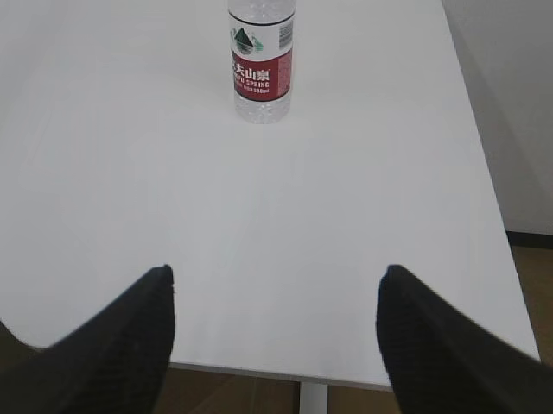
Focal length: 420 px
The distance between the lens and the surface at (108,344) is 8 centimetres.
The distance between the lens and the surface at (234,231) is 39 centimetres.
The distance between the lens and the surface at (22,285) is 36 centimetres.
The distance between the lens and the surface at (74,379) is 7 centimetres.
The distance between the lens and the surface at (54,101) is 49 centimetres.
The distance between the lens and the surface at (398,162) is 45 centimetres.
